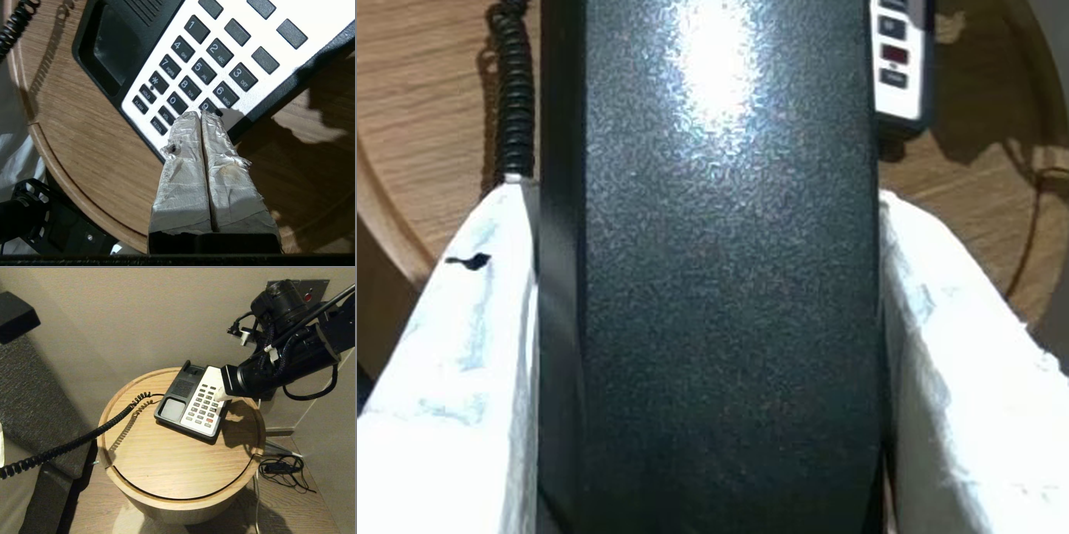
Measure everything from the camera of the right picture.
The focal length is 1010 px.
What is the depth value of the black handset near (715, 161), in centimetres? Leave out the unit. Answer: 9.8
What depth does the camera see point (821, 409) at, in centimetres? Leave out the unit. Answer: 9.4
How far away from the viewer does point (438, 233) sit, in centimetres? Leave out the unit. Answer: 41.9
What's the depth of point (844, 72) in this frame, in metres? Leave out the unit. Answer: 0.103
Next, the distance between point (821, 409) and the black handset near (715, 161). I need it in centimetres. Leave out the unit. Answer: 2.5
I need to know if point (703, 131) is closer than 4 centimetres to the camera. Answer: No
